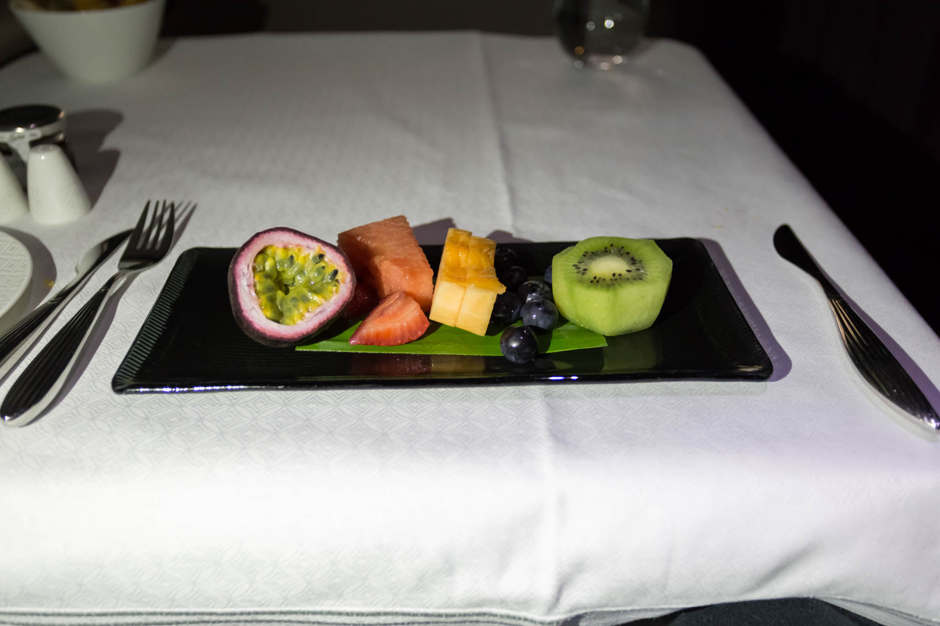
Q: Does the watermelon chunk fit in 1 cm of space side to side? Format: JSON
A: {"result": false}
Q: Can the hand, opened 10 cm, get around the halved passion fruit? Format: JSON
A: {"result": true}
Q: From this photo, how wide is the kiwi half? [centimeters] Format: JSON
A: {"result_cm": 4.9}
Q: How long is the black rectangular plate? [centimeters] Format: JSON
A: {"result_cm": 25.4}
Q: Please tell me how long the green leaf garnish is. [centimeters] Format: JSON
A: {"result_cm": 12.7}
Q: Please report the distance between the lens and the kiwi half. [centimeters] Format: JSON
A: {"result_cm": 37.3}
